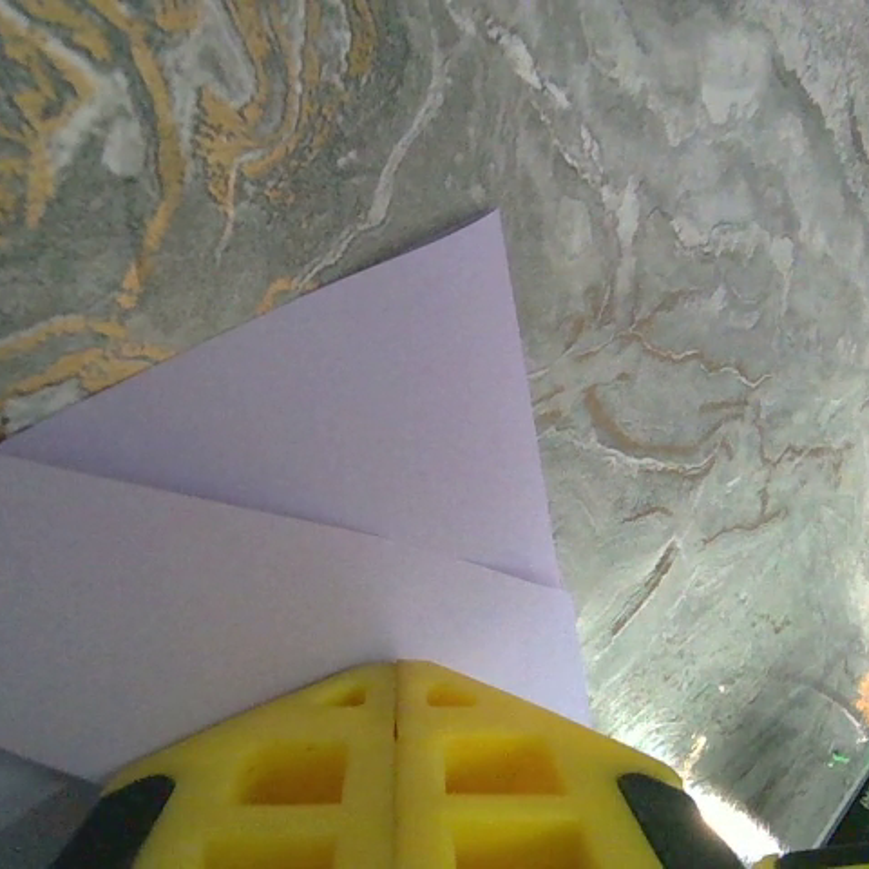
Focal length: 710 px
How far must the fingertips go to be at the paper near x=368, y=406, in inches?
1.6 in
